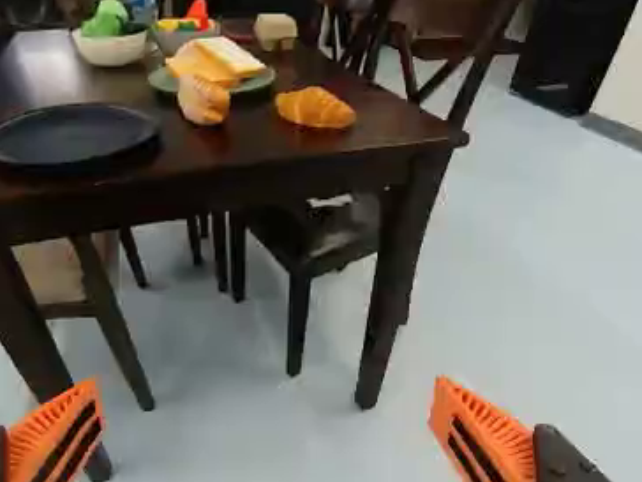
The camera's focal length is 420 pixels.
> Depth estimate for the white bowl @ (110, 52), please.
93.9 cm from the camera.
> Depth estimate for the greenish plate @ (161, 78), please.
85.9 cm from the camera.
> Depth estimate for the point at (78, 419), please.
14.0 cm from the camera.
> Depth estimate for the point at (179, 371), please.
112.2 cm from the camera.
